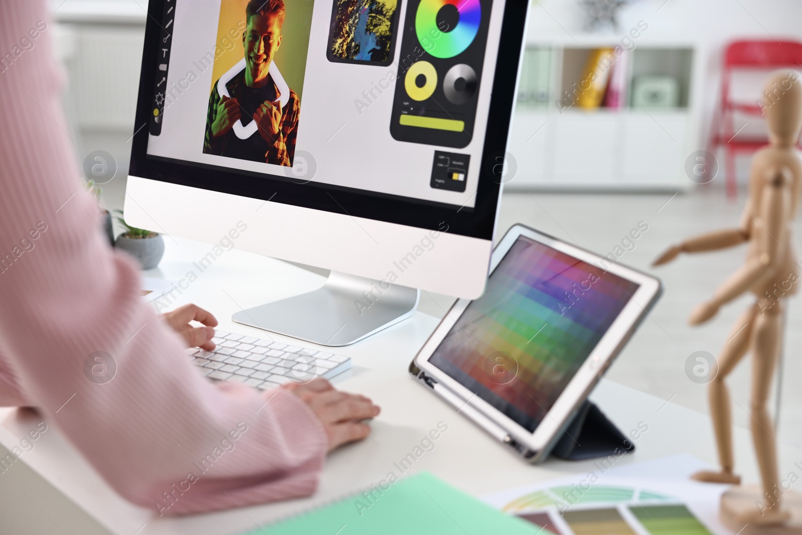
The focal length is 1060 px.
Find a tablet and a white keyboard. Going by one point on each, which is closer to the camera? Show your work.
Tablet: at (535, 338), depth ≈ 97.4 cm
White keyboard: at (264, 361), depth ≈ 107.6 cm
Depths: 97.4 < 107.6
Answer: tablet
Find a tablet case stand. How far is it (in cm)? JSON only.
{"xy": [591, 436], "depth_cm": 94.1}
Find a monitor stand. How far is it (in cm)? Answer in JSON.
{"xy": [336, 311], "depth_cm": 122.0}
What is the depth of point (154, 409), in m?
0.817
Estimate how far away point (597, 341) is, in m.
0.924
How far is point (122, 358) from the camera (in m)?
0.800
